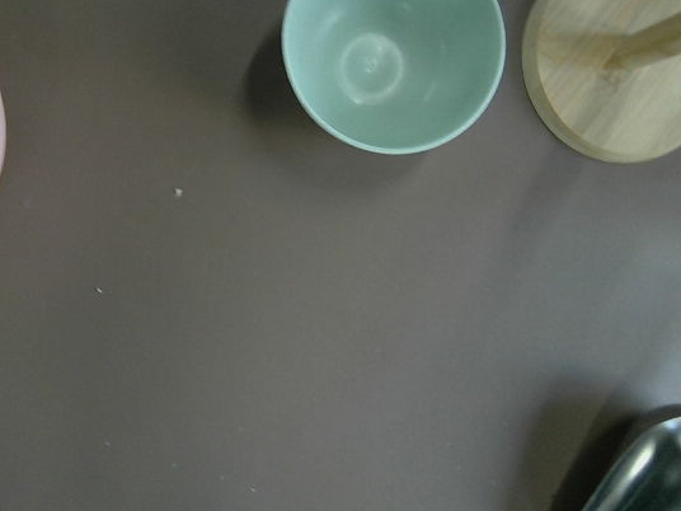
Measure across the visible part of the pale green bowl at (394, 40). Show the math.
True size ≈ 13.1 cm
Edge pixels: (282, 41), (503, 41)
Size in pixels = 503 - 282 = 221 px
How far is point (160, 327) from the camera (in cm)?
38.9
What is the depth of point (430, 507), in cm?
40.5
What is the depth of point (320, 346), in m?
0.398
